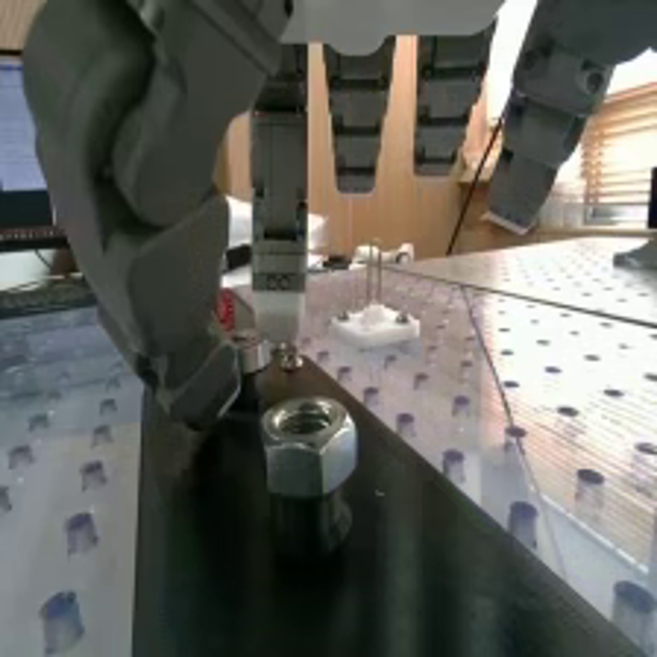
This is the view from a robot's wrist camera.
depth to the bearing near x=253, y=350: 0.136 metres
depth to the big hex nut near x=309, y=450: 0.075 metres
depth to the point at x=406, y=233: 3.087 metres
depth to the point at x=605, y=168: 2.579 metres
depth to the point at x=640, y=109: 2.393 metres
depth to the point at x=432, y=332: 0.228 metres
